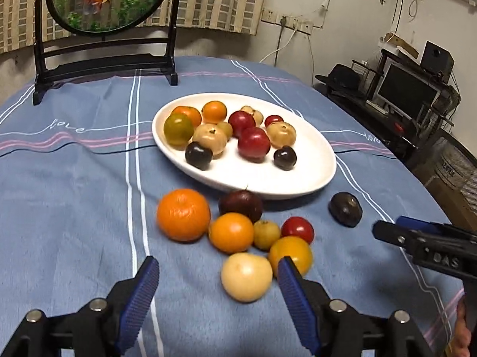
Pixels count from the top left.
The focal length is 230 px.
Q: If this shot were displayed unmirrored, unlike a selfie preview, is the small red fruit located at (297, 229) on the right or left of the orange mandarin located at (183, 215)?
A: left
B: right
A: B
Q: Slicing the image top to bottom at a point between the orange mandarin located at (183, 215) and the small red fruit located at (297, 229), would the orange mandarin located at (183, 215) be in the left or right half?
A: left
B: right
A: A
